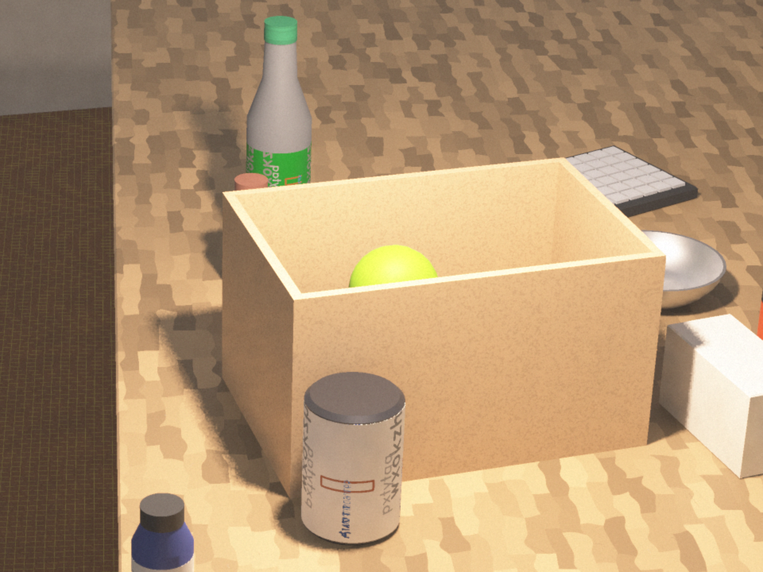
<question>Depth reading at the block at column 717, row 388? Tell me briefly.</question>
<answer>1.68 m or so.</answer>
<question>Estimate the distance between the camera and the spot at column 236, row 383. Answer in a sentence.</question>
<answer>It's 1.74 m away.</answer>
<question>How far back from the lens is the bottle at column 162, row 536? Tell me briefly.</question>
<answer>1.42 m.</answer>
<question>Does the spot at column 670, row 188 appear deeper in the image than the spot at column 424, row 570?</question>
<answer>yes</answer>
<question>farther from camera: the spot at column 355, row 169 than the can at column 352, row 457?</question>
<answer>yes</answer>
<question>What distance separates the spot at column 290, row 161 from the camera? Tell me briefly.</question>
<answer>About 1.94 m.</answer>
